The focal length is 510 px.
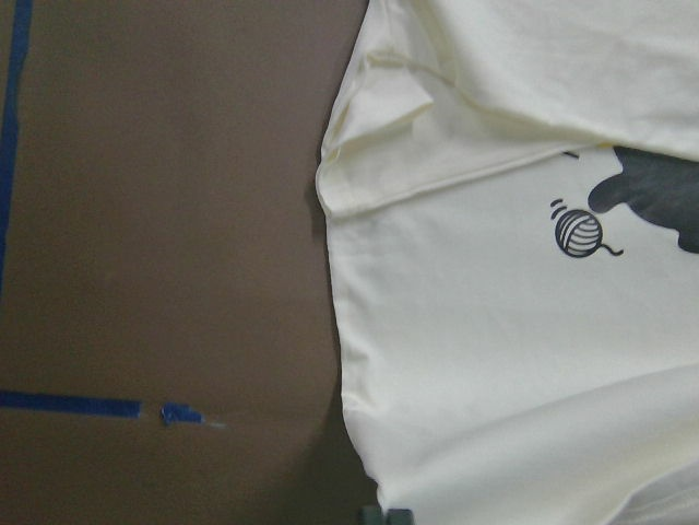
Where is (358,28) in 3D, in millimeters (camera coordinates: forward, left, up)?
(314, -5, 146)

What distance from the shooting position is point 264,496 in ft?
1.002

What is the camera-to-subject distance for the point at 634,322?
320 mm

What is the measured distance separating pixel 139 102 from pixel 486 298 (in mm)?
242

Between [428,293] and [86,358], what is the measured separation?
20.8 cm

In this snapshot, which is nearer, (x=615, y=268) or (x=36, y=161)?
(x=36, y=161)

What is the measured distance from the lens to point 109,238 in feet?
0.992

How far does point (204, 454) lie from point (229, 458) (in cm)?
1.5

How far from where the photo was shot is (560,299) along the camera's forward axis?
12.53 inches

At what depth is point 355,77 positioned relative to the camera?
0.313 m

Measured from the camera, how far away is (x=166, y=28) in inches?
12.04

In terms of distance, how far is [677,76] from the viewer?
32.1 centimetres

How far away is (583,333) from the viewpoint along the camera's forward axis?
31.7 cm

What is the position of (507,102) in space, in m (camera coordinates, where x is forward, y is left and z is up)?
(0.317, -0.098, 0.102)

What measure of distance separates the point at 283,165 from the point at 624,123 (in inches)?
8.43

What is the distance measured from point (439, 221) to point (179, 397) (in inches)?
7.48

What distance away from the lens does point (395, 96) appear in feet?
1.030

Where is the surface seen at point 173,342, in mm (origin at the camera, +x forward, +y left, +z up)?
(304, 106, -46)

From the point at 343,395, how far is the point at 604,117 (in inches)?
9.31
